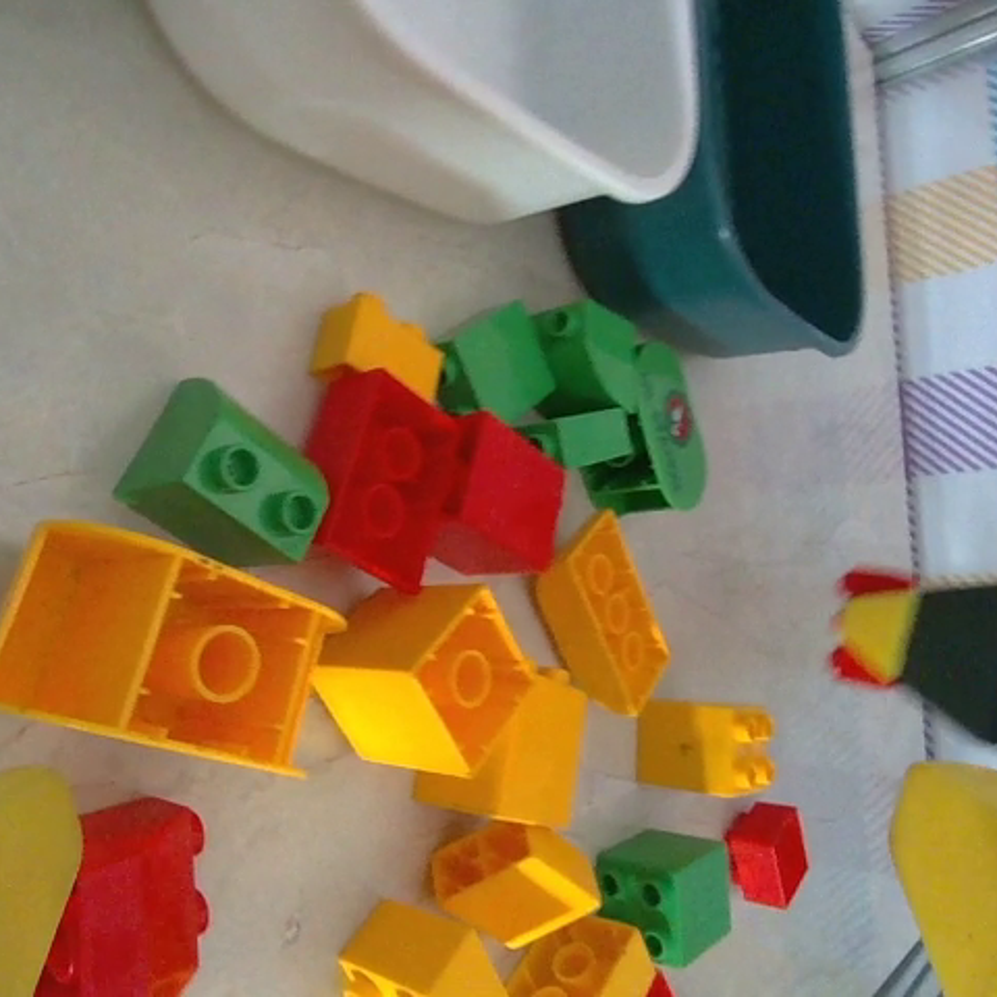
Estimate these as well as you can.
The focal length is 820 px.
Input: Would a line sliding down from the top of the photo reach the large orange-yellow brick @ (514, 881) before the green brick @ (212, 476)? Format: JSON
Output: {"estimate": "no"}
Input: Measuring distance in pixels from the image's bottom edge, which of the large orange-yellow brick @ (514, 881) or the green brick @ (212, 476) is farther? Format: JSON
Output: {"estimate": "the green brick"}
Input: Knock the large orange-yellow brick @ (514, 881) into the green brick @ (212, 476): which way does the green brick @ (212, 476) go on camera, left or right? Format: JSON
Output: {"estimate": "left"}
